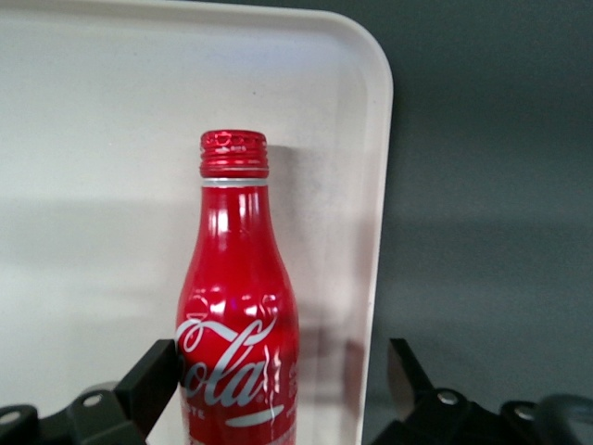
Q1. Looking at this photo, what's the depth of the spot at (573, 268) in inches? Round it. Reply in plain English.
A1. The distance between the lens and the spot at (573, 268) is 7 inches.

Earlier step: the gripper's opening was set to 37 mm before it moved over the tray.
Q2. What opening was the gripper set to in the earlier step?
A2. The gripper's opening was set to 37 mm.

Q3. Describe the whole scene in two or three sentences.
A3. A red Coca-Cola bottle with a red cap lies on a pale tray with rounded corners, which rests on a dark grey-green surface. Two black gripper fingers reach in from the bottom of the view, one on the left by the bottle and one on the right beyond the edge of the tray.

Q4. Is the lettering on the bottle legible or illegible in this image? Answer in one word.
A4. Legible

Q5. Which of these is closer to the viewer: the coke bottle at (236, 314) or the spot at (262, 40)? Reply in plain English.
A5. Of the spot at (262, 40) and the coke bottle at (236, 314), the one nearer the lens is the coke bottle at (236, 314).

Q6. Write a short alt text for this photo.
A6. A red Coca-Cola bottle on an off-white tray between the black fingers of an open gripper.

